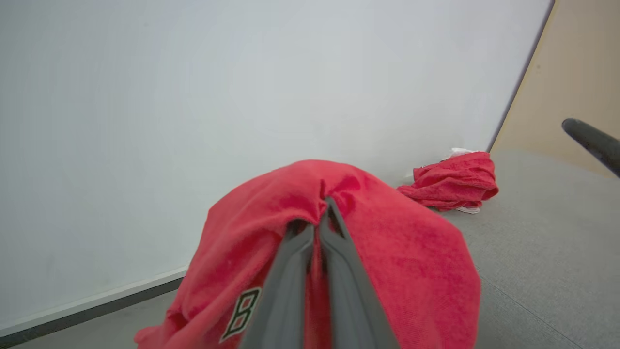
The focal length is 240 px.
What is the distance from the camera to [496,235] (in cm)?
43.1

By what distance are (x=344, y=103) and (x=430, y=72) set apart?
393 mm

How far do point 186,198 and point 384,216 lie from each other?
54.7cm

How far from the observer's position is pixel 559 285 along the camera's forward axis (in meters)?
0.343

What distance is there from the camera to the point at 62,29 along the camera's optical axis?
0.321m

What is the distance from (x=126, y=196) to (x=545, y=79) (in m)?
1.813

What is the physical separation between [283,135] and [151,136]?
294mm

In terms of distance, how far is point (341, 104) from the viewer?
683 mm

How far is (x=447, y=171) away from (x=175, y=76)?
56.4 cm

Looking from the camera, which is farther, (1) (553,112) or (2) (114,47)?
(1) (553,112)

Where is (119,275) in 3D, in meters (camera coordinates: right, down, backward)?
(-0.453, 0.214, -0.541)

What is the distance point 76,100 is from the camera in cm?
36.7

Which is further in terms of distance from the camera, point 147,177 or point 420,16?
point 420,16

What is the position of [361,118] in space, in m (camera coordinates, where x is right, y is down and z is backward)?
(0.162, -0.213, -0.751)

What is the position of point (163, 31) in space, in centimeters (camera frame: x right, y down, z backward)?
(-25.3, -26.6, -39.2)

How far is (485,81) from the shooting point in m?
1.066

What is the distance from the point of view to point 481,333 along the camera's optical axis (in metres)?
0.361

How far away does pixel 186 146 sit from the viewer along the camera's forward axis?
0.499 m

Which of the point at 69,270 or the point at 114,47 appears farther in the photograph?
the point at 69,270

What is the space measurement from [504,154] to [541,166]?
108 millimetres

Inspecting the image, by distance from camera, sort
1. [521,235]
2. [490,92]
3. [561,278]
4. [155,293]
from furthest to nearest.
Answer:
[490,92] > [155,293] > [521,235] > [561,278]

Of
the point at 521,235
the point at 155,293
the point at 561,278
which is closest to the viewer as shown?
the point at 561,278

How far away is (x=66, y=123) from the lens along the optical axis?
37.2 centimetres
